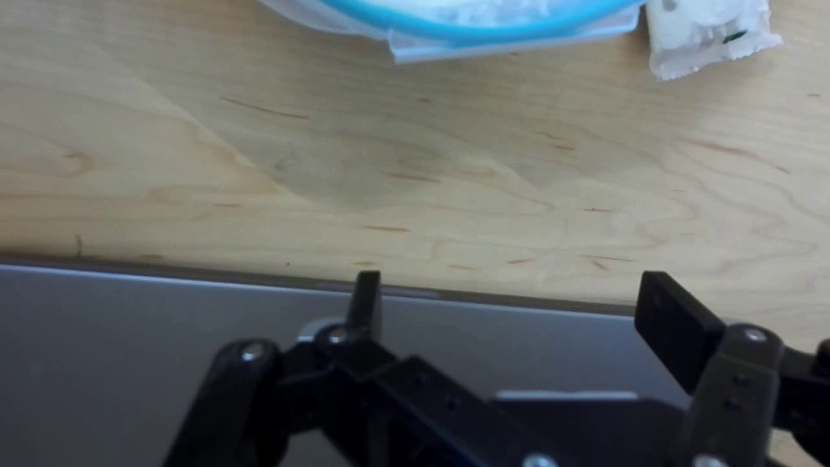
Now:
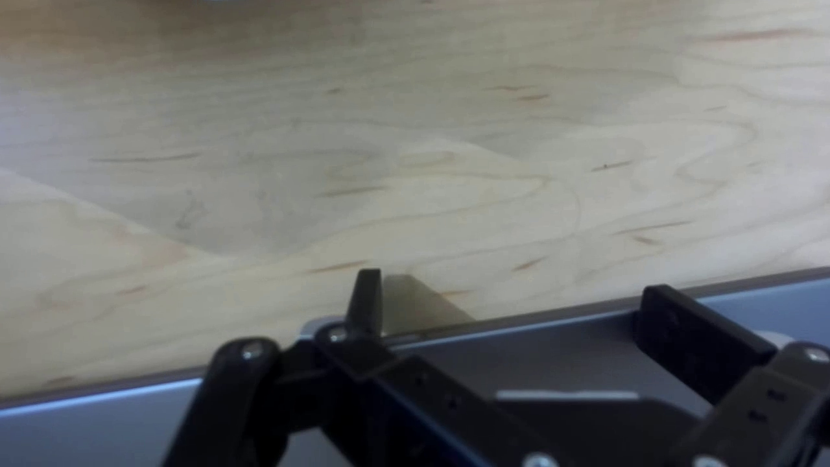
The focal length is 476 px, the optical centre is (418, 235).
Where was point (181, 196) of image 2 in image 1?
[285, 145]
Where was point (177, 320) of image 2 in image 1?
[256, 236]
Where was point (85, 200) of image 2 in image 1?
[208, 127]
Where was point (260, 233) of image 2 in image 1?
[337, 189]
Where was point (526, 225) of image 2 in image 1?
[527, 235]
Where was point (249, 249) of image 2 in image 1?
[325, 199]
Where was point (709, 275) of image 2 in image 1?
[631, 299]
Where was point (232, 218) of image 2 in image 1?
[319, 173]
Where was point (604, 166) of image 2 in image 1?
[592, 209]
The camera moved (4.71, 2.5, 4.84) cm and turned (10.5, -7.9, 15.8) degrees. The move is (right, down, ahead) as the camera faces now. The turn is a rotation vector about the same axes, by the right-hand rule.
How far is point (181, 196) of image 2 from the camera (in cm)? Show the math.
In image 1: (285, 145)
Lens distortion: small
With the camera's turn undone = (285, 145) rotated by (-10.5, 7.9, -15.8) degrees = (347, 263)
Disparity in x = 347 - 181 = 166 px
Pixels from centre = 347 - 418 = -71 px
Depth = (focal length × move right - pixels from centre × move ahead) / disparity = (476 × 4.71 - (-71) × 4.84) / 166 = (2241.96 - (-343.64)) / 166 = 2585.6 / 166 = 15.6 cm
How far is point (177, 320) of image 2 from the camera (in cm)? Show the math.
In image 1: (256, 236)
Lens distortion: small
With the camera's turn undone = (256, 236) rotated by (-10.5, 7.9, -15.8) degrees = (341, 357)
Disparity in x = 341 - 177 = 164 px
Pixels from centre = 341 - 418 = -77 px
Depth = (focal length × move right - pixels from centre × move ahead) / disparity = (476 × 4.71 - (-77) × 4.84) / 164 = (2241.96 - (-372.68)) / 164 = 2614.64 / 164 = 15.9 cm
